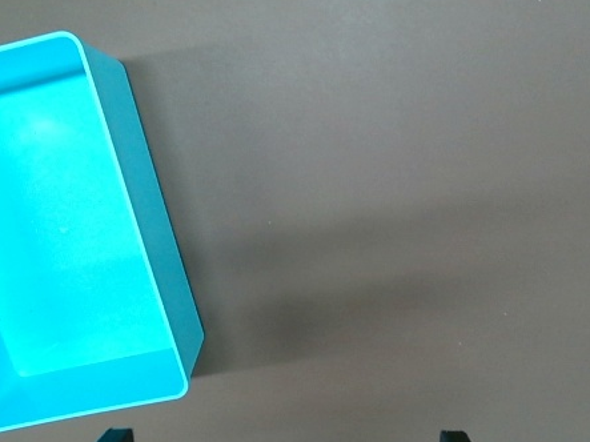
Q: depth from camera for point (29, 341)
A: 57.9 centimeters
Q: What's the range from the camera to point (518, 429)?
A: 56.3 centimeters
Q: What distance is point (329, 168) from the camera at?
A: 51.6 centimeters
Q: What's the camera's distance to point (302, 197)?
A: 52.4 centimeters
